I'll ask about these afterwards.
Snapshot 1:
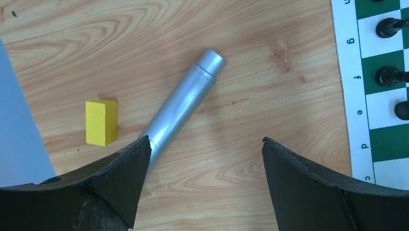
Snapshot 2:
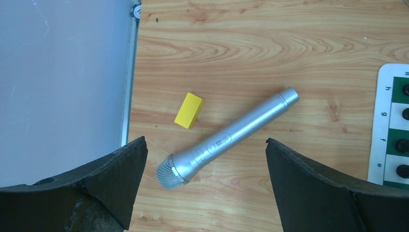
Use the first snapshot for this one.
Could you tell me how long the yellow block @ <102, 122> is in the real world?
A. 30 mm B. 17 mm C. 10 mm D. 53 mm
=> D
